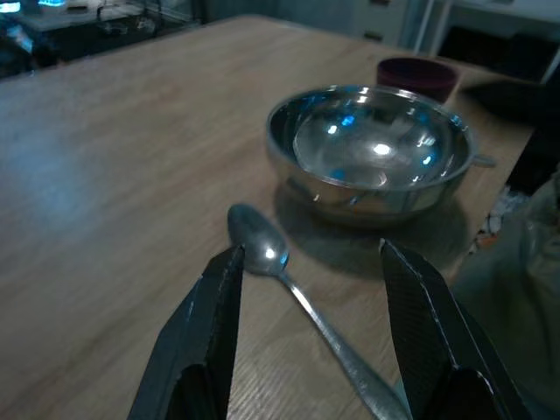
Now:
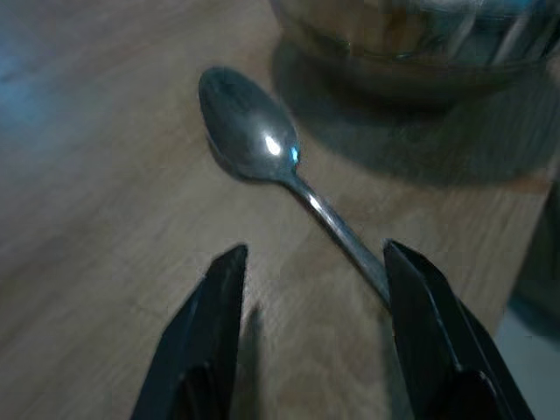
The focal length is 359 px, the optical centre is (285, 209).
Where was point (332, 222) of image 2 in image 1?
[305, 302]
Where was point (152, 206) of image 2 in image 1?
hidden
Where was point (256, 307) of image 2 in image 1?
[253, 352]
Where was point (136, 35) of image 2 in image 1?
[187, 176]
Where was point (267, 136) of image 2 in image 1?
[267, 247]
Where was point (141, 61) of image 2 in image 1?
[190, 194]
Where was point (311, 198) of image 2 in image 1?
[293, 286]
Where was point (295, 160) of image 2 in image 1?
[284, 262]
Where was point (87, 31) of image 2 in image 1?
[156, 173]
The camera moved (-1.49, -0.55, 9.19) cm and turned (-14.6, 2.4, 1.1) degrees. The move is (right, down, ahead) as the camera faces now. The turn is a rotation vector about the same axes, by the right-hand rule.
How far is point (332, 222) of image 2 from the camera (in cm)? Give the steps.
In image 1: (305, 302)
Lens distortion: small
Corrected for the turn = (305, 302) rotated by (14.6, -2.4, -1.1) degrees = (290, 208)
Disparity in x = 290 − 332 = -42 px
Pixels from centre = 290 − 285 = 5 px
Depth = (focal length × move right − pixels from centre × move ahead) / disparity = (359 × (-1.49) − 5 × 9.19) / (-42) = (-534.91 − 45.95) / (-42) = -580.86 / (-42) = 13.8 cm
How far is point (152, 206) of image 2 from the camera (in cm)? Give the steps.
In image 1: hidden, so can't triangulate
Estimated depth ≈ 13.8 cm
